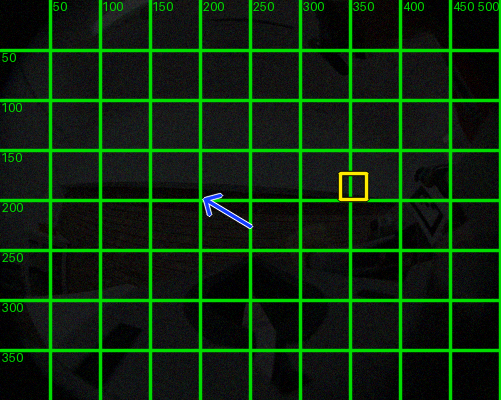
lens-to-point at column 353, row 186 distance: 86.8 cm
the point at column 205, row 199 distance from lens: 81.5 cm
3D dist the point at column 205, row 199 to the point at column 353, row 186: 126.8 cm
